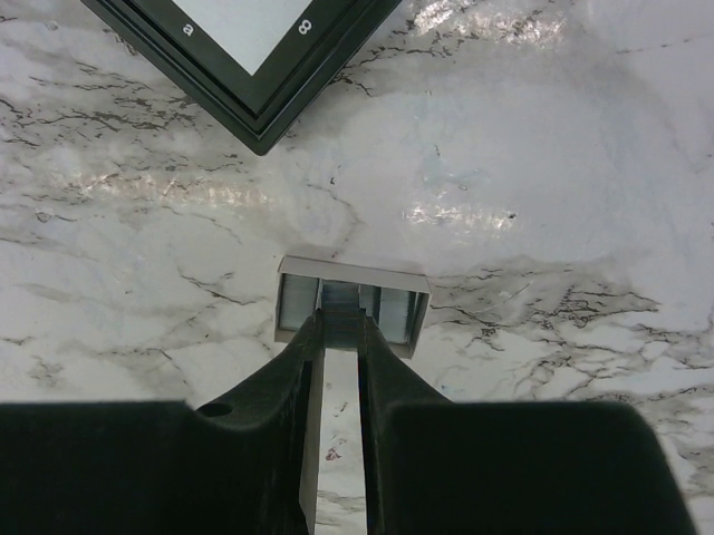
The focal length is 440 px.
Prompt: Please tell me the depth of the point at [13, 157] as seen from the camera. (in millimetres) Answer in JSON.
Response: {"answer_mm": 143}

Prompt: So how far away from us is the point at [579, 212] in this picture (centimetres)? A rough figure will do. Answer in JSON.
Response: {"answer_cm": 15}

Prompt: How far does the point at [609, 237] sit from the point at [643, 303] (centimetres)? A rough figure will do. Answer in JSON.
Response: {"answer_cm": 3}

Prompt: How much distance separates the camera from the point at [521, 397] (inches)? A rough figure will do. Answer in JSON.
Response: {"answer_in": 8}

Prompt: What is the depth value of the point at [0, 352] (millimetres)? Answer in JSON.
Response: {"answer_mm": 179}

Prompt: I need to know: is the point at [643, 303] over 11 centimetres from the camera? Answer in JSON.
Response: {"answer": true}

